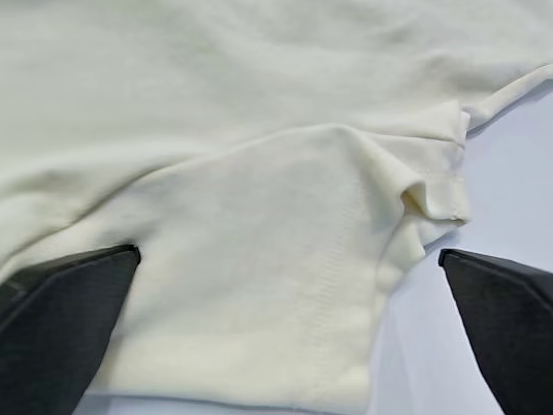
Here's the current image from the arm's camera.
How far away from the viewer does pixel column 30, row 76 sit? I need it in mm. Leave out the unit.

108

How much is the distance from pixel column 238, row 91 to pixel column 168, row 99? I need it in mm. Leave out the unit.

25

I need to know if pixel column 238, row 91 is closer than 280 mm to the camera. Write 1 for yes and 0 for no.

1

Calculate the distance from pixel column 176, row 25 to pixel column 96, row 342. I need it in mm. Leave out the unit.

113

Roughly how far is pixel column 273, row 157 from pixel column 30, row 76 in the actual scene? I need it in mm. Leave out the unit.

82

